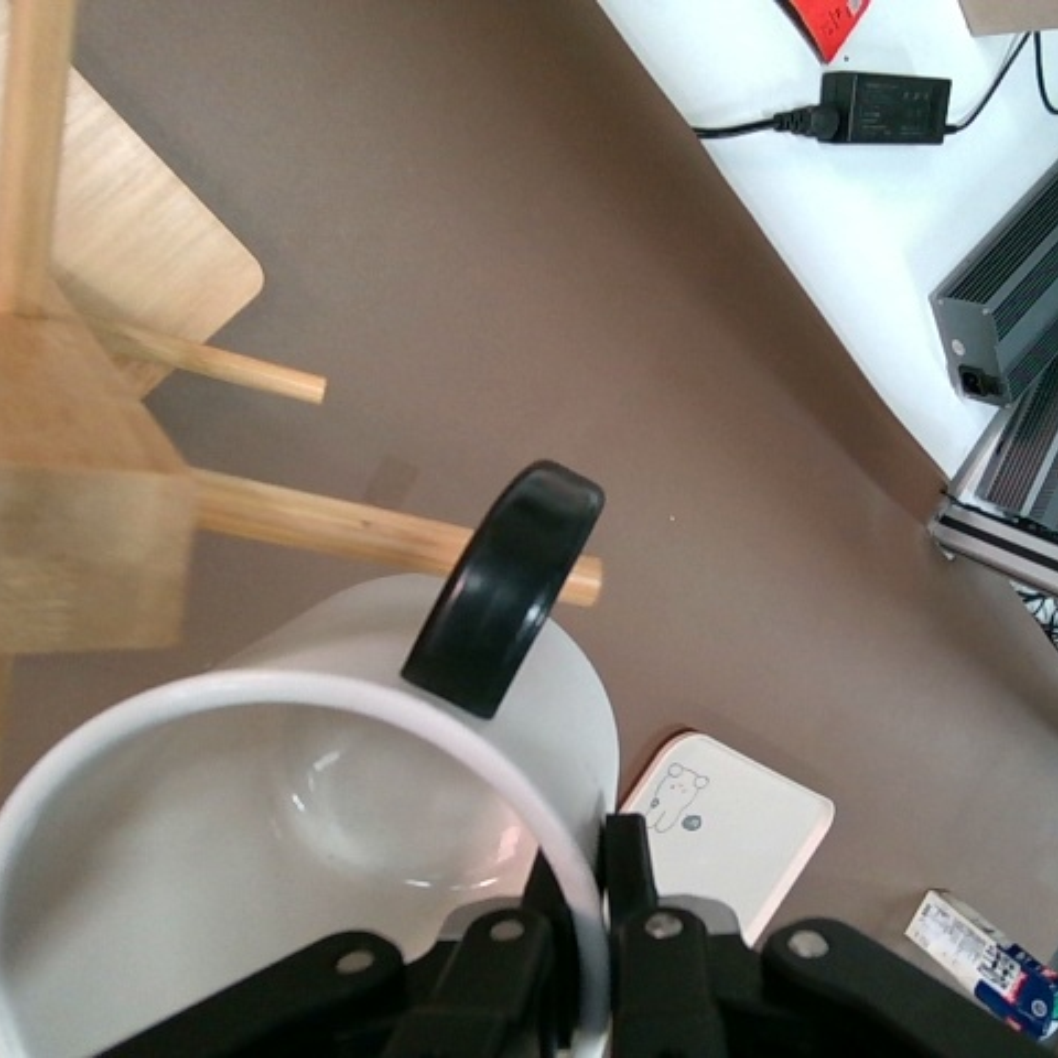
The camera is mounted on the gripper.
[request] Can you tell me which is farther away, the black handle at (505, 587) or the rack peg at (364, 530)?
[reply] the rack peg
